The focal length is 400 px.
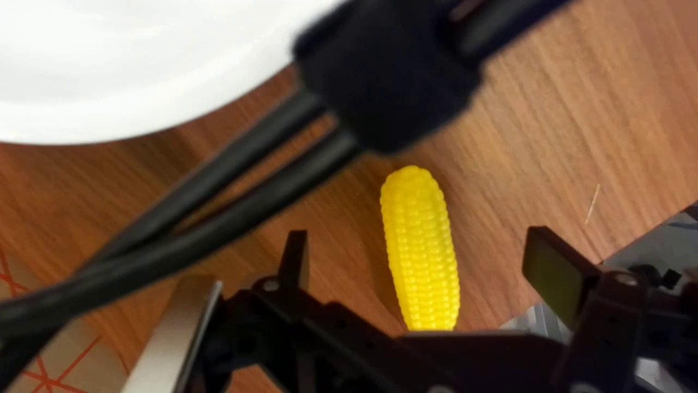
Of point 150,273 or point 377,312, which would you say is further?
point 377,312

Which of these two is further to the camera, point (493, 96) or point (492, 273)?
point (492, 273)

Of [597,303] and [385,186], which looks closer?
[597,303]

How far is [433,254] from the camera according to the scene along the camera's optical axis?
0.17m

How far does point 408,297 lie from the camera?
17.7 centimetres

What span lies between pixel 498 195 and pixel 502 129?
33 mm

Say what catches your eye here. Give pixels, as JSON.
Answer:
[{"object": "dark cable", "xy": [218, 230]}]

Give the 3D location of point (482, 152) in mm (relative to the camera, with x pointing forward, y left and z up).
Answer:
(196, -65, 23)

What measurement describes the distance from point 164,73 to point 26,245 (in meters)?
0.13

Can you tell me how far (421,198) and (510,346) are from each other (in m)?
0.09

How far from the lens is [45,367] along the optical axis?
0.700 ft

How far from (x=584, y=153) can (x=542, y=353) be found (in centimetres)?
14.1

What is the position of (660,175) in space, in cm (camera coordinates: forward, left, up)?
(20.3, -15.7, 1.1)

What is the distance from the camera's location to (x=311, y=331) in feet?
0.30

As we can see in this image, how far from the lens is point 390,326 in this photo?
0.726 ft

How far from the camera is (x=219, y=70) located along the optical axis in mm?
125

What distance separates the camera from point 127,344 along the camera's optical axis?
0.21 meters

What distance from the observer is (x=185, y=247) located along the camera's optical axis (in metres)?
0.09
